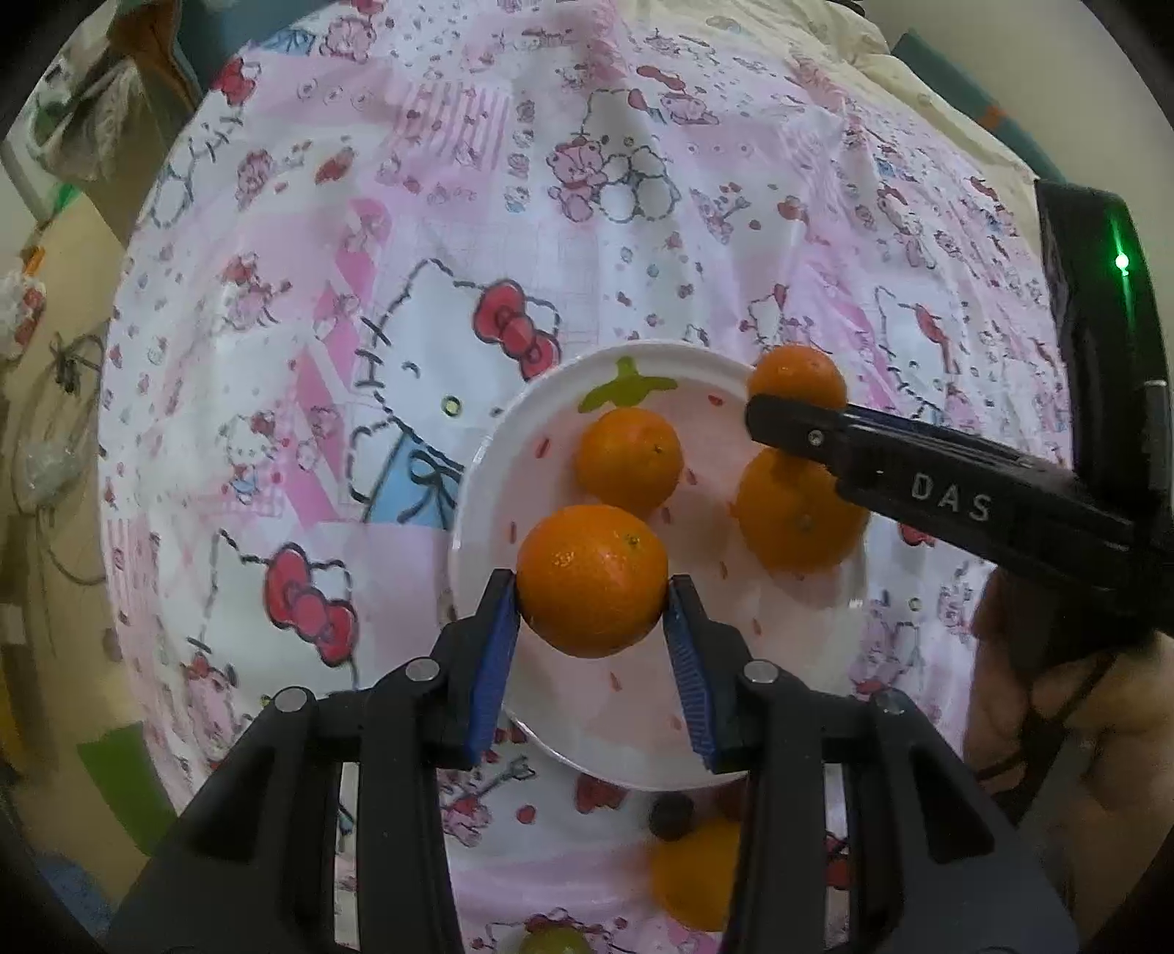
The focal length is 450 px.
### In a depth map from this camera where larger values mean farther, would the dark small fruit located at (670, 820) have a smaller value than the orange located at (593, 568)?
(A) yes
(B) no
(B) no

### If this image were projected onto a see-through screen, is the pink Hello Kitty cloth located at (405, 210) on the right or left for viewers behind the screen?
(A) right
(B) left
(A) right

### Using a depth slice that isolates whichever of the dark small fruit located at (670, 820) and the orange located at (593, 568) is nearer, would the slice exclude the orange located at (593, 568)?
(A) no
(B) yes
(A) no

